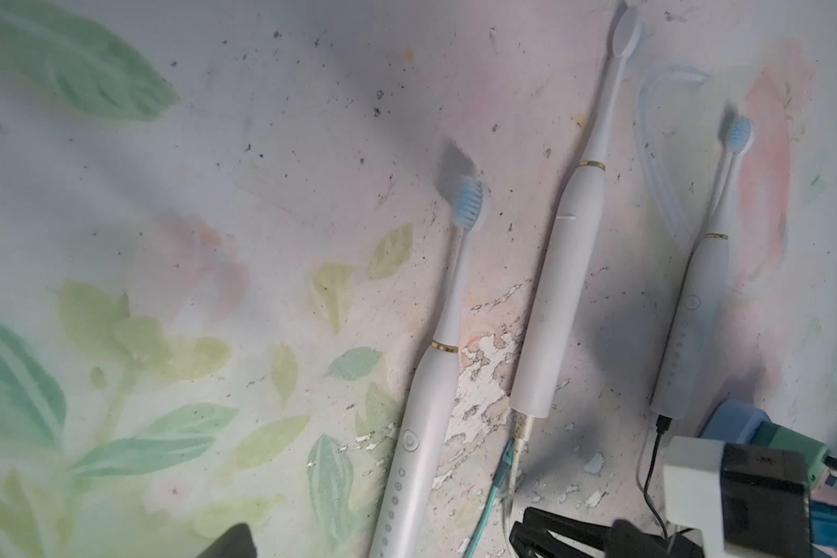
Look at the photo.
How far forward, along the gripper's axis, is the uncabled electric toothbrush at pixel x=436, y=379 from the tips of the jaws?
8.5 centimeters from the fingertips.
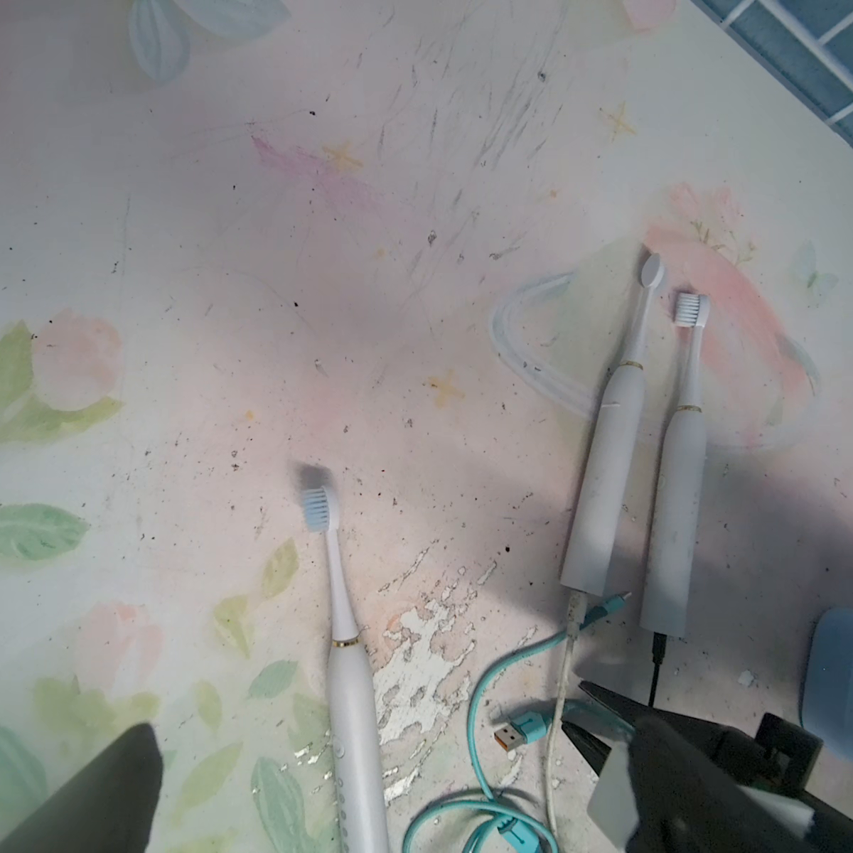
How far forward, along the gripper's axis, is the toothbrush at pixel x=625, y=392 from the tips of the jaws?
21.8 centimeters from the fingertips.
